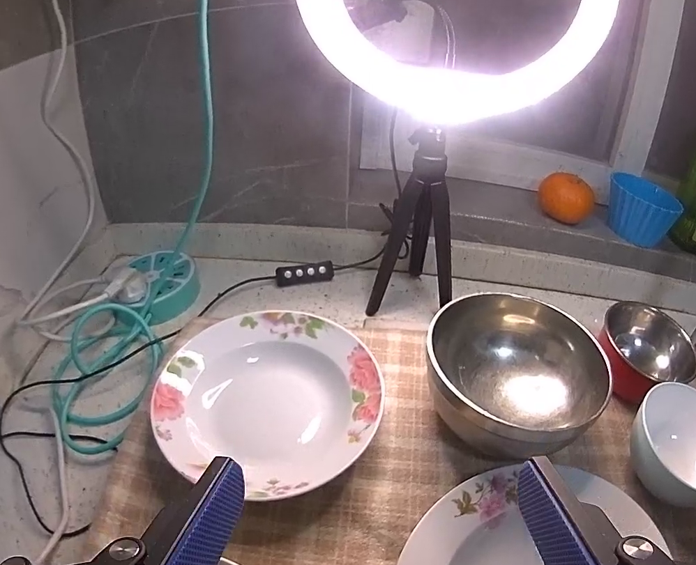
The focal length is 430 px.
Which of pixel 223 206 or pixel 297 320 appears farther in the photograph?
pixel 223 206

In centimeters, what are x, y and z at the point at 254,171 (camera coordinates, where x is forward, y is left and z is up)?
(50.5, 11.4, 13.7)

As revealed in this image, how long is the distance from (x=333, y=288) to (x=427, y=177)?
0.612ft

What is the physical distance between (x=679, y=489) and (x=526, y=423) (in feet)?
0.432

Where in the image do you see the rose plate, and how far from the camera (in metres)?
(268, 403), 0.332 metres

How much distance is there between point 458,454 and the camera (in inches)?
11.70

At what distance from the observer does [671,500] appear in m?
0.215

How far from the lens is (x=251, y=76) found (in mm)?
434

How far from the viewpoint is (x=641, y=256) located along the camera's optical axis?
1.587 ft

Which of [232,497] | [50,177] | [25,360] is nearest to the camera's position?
[232,497]

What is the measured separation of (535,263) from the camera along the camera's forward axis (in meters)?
0.508

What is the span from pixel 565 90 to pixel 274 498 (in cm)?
60.4

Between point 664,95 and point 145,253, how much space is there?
783 millimetres

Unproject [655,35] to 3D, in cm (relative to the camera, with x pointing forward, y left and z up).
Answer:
(40.8, -40.7, 36.9)

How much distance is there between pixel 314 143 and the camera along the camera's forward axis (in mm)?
475

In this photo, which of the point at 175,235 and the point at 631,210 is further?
the point at 175,235

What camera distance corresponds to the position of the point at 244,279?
528 millimetres

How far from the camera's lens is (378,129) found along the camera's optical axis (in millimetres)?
570
